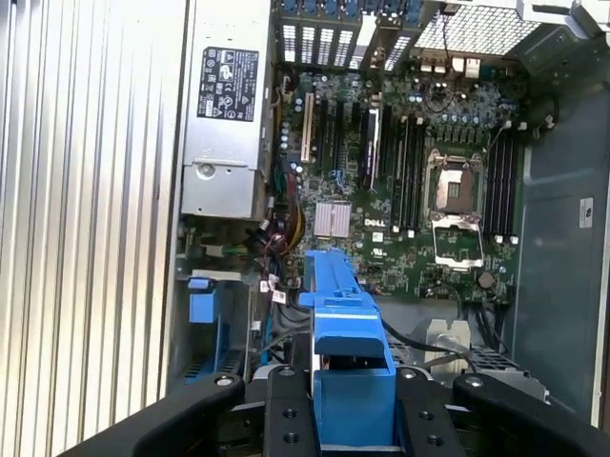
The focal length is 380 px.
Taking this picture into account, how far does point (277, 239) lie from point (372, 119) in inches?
6.72

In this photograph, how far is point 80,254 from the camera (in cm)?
50.5

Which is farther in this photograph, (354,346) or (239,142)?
(239,142)

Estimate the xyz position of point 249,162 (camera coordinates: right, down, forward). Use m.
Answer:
(-0.050, -0.064, 0.339)

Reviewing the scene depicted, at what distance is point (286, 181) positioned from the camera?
0.46 metres

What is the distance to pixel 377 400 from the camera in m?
0.10

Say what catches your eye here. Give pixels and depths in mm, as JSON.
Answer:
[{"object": "blue bracket", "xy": [342, 328], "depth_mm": 110}]

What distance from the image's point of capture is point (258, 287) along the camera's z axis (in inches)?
16.76

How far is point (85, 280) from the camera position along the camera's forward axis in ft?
1.65

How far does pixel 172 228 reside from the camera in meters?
0.33

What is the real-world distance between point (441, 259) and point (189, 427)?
442 millimetres

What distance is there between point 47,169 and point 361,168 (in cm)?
41.9

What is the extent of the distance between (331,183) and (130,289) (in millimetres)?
305

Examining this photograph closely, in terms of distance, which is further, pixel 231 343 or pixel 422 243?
pixel 422 243

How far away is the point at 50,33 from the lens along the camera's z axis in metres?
0.50

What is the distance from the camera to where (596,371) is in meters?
0.35

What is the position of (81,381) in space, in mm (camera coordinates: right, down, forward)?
(-300, 199, 502)

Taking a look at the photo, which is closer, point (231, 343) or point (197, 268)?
point (197, 268)
